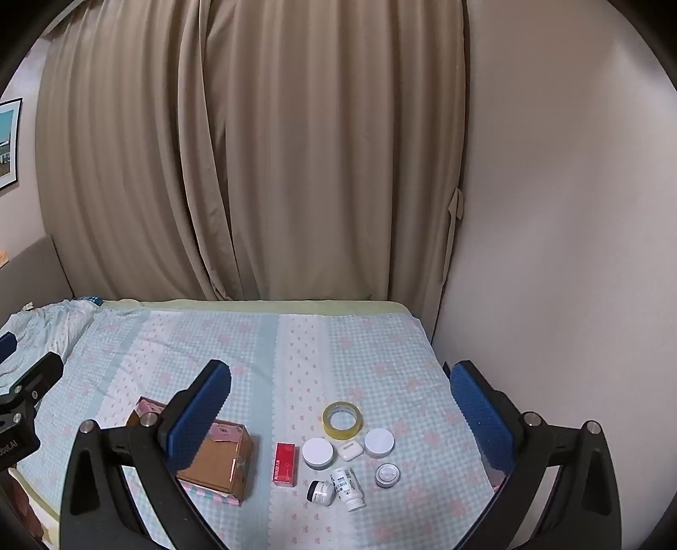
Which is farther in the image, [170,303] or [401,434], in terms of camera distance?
[170,303]

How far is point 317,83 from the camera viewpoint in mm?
639

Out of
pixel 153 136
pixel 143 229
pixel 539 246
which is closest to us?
pixel 539 246

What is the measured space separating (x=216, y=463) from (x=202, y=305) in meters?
0.654

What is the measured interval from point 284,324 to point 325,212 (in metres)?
0.408

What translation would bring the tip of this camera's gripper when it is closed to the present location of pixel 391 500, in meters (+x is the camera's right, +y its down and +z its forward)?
(0.107, 0.409, 0.271)

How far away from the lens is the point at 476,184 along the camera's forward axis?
0.710 meters

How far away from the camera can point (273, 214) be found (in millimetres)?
858

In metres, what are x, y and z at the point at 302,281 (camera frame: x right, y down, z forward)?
(-0.140, -0.020, 0.988)

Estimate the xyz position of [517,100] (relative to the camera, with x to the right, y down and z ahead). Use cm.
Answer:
(46.6, -49.0, 42.1)

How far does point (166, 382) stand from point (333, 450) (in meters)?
0.531

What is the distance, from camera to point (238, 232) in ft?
3.023

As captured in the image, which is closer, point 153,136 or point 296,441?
point 296,441

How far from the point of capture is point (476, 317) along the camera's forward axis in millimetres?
763

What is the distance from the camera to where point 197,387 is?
0.267 ft

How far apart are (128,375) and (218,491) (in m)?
0.536

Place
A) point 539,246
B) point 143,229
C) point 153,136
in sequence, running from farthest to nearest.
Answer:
point 143,229 → point 153,136 → point 539,246

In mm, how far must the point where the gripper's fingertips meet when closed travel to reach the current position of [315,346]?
691

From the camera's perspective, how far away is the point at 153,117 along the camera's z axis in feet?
2.092

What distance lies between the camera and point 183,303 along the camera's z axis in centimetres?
94.9

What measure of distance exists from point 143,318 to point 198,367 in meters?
0.408

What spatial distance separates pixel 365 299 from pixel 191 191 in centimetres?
80.3

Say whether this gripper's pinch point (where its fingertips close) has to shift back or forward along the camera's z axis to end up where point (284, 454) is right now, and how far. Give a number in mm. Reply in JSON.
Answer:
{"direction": "forward", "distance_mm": 338}

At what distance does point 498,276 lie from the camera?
2.123ft

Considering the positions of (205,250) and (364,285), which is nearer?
(205,250)

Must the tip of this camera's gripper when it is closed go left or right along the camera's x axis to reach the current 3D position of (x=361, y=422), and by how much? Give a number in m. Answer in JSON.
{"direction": "right", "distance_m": 0.053}

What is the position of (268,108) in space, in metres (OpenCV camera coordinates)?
(-0.232, -0.588, 0.686)
